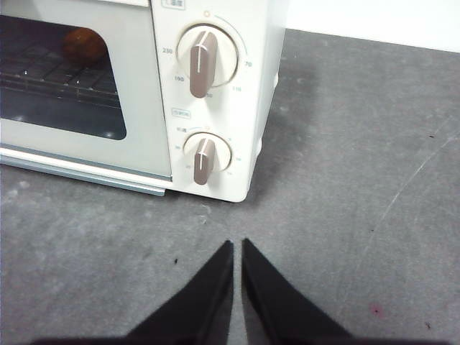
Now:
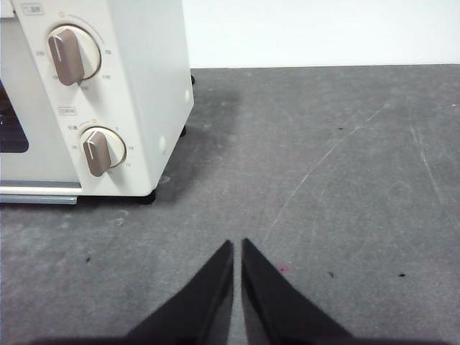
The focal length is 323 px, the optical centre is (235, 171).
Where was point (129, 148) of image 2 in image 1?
[236, 159]
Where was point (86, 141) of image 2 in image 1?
[199, 152]
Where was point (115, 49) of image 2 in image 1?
[257, 63]
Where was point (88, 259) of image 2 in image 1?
[175, 261]
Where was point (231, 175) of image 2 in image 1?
[315, 180]
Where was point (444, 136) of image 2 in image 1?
out of view
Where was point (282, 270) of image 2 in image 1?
[376, 311]
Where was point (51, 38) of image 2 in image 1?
[195, 47]
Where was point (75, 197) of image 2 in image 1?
[163, 189]
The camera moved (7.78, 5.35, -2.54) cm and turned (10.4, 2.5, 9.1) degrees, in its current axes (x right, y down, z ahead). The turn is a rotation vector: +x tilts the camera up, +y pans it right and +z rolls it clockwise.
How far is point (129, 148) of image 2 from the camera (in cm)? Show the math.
In image 1: (236, 159)
Lens distortion: small
With the camera's turn undone = (236, 159) rotated by (-10.4, -2.5, -9.1) degrees = (225, 219)
Shift in x = 225 - 129 = 96 px
Pixels from centre = 225 - 235 = -10 px
Depth = (focal length * move right - pixels from centre * move ahead) / shift = (323 * 7.78 - (-10) * (-2.54)) / 96 = (2512.94 - 25.4) / 96 = 2487.54 / 96 = 25.9 cm
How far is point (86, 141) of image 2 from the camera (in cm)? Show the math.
In image 1: (199, 152)
Lens distortion: small
With the camera's turn undone = (199, 152) rotated by (-10.4, -2.5, -9.1) degrees = (186, 218)
Shift in x = 186 - 86 = 100 px
Pixels from centre = 186 - 235 = -49 px
Depth = (focal length * move right - pixels from centre * move ahead) / shift = (323 * 7.78 - (-49) * (-2.54)) / 100 = (2512.94 - 124.46) / 100 = 2388.48 / 100 = 23.9 cm
